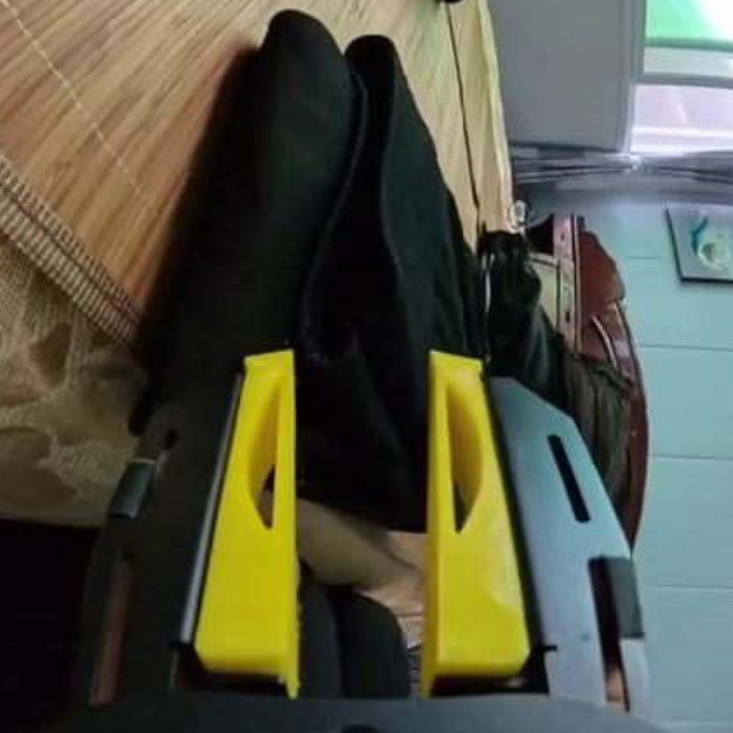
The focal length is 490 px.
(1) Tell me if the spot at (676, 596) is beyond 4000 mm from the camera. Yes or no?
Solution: No
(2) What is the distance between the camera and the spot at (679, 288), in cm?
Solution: 231.0 cm
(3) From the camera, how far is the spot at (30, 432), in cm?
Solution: 14.4 cm
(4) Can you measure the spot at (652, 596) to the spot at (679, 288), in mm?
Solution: 1585 mm
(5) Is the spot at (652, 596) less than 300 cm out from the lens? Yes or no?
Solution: Yes
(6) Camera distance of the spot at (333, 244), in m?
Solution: 0.197 m
